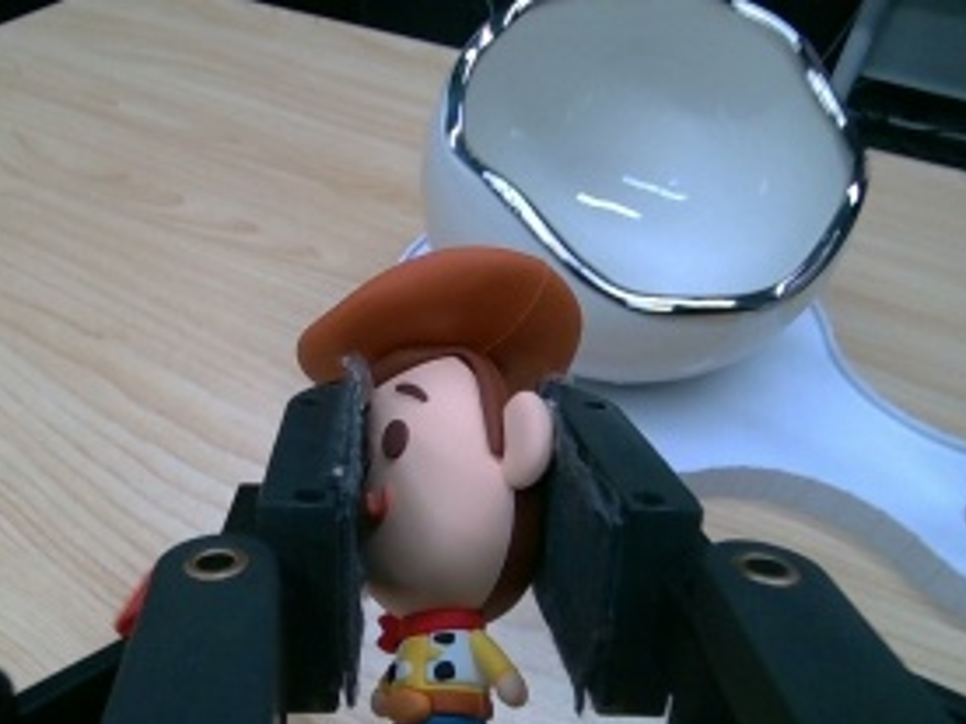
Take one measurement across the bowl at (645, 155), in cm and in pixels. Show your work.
Actual span ≈ 12.5 cm
Edges: (425, 192), (862, 192)
Span in pixels = 862 - 425 = 437 px
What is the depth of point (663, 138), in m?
0.28
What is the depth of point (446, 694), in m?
0.08
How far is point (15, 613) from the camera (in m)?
0.23
